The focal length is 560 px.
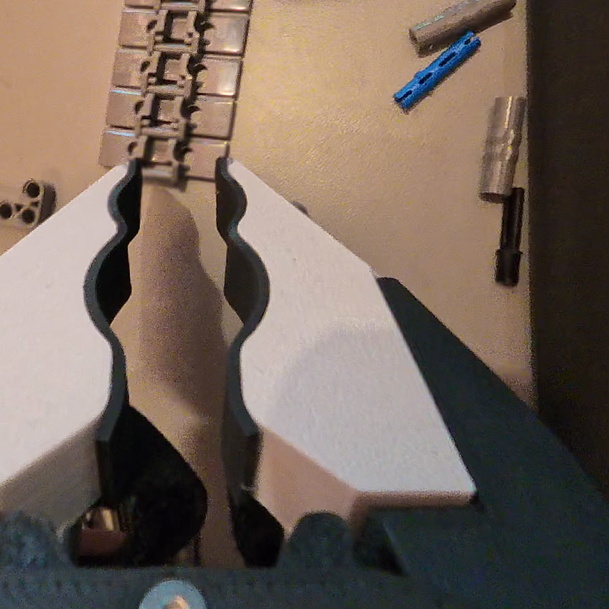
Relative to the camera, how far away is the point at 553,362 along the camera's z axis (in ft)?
0.49

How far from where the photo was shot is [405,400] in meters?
0.08

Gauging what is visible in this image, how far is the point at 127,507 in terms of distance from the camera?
0.08 m

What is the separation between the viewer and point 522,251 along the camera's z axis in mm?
157

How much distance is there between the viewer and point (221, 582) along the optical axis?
5.5cm

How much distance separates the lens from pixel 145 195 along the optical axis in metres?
0.16

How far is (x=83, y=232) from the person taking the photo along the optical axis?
0.321 feet

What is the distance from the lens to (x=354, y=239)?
157mm
